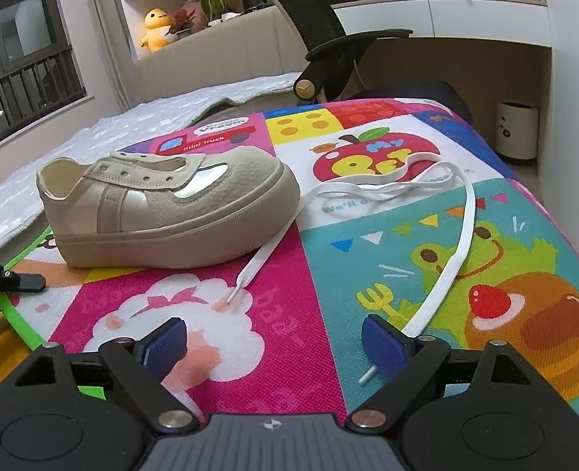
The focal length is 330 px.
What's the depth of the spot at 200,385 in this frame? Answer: 15.1 centimeters
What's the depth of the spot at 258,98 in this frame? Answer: 101.8 centimeters
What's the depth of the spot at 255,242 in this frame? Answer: 23.2 centimeters
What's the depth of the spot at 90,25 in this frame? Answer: 216.9 centimeters
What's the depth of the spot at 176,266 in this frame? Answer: 22.5 centimeters
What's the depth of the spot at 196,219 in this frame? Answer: 21.8 centimeters
